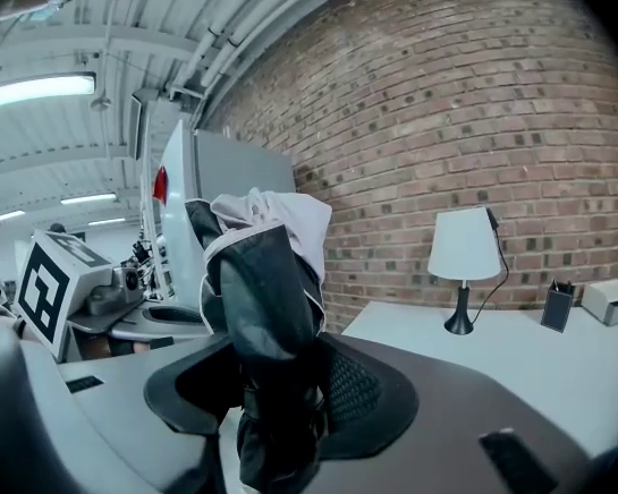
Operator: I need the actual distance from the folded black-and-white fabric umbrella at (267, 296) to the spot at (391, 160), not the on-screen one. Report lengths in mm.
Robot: Estimated: 747 mm.
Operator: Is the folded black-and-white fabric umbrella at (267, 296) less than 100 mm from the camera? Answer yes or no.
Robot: Yes
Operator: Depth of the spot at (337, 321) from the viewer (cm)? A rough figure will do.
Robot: I'd estimate 90 cm.
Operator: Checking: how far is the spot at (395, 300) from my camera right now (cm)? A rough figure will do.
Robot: Roughly 71 cm from the viewpoint.
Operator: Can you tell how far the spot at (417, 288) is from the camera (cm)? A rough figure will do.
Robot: The camera is 65 cm from the spot at (417, 288).
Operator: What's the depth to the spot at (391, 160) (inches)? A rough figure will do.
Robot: Somewhere near 25 in.
